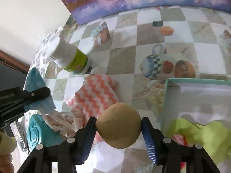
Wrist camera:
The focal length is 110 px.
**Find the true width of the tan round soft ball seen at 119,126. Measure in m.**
About 0.047 metres.

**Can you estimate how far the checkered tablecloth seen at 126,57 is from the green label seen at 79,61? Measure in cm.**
About 10.3 centimetres.

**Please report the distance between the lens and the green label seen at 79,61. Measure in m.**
Roughly 0.227 metres from the viewpoint.

